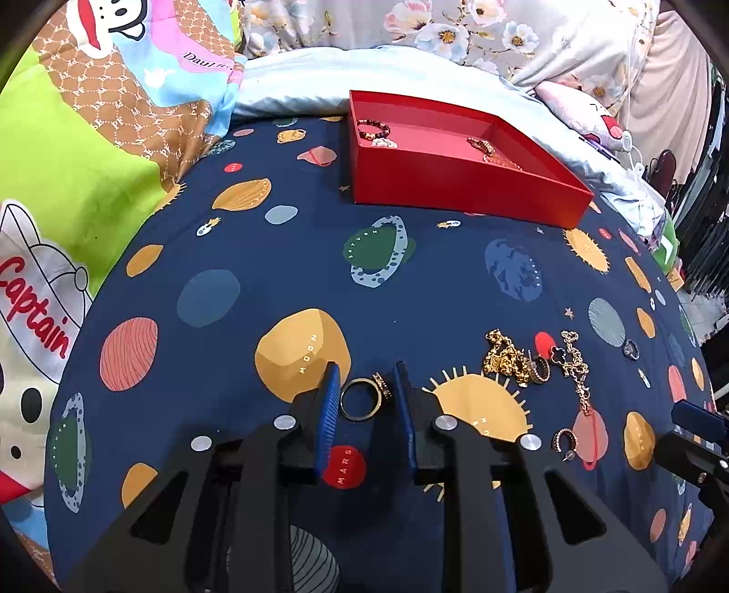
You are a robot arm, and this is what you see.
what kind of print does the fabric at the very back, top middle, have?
a floral print
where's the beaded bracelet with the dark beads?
it's in the red box, near the left side.
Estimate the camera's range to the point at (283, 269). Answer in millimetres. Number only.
161
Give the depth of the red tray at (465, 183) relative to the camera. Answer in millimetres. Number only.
195
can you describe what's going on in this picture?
a black gripper is reaching toward a ring on a dark blue patterned cloth, with more jewelry scattered to the right. a red box with a few pieces of jewelry in it sits further back. around the edges there are colorful cartoon fabric, floral fabric and some hanging clothes.
